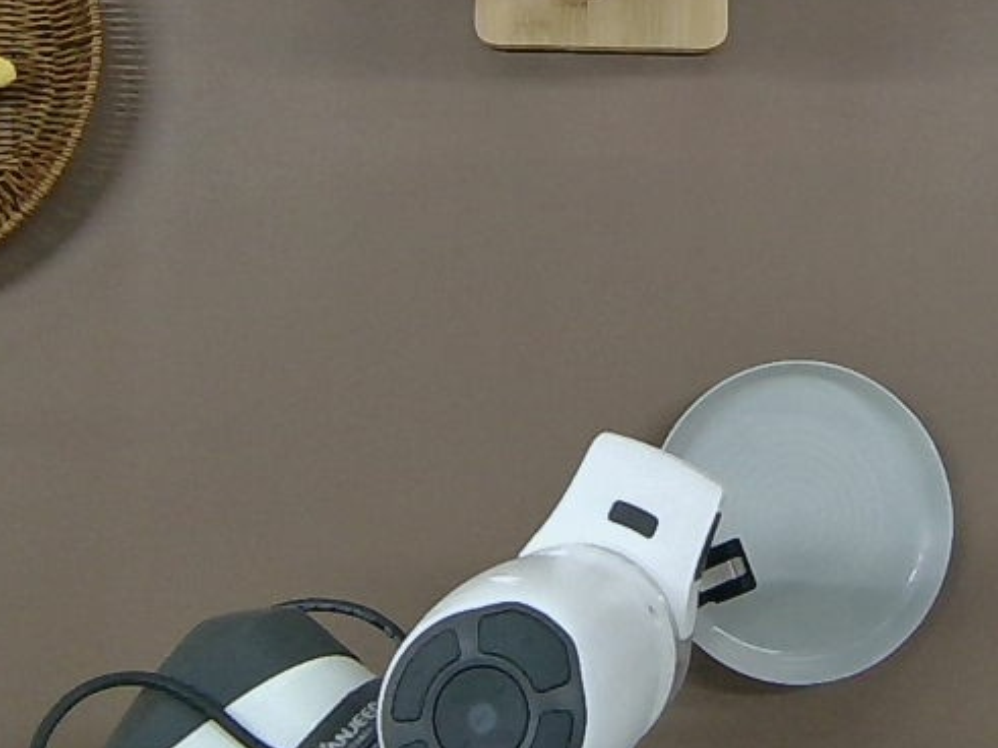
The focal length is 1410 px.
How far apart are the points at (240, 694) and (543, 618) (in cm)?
12.9
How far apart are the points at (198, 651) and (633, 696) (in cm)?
16.8
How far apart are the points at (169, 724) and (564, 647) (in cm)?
15.5
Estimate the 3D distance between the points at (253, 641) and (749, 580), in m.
0.271
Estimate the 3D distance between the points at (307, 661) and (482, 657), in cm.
10.8
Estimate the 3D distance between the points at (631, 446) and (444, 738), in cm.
18.8
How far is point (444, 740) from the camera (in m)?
0.464
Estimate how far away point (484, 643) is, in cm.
47.4
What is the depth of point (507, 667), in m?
0.469
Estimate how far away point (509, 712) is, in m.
0.465
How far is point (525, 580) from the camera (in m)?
0.503
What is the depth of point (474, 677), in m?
0.469
